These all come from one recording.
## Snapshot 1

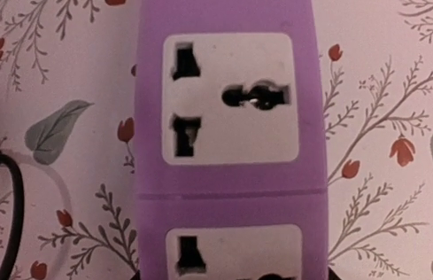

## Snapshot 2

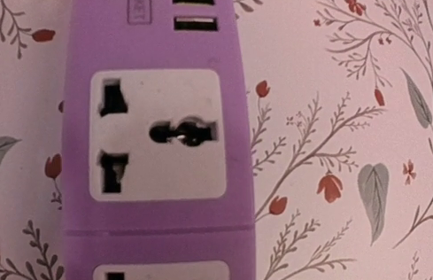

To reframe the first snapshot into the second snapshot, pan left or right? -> right
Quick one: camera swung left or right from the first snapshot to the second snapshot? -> right
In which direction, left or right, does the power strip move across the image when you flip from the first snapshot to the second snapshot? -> left
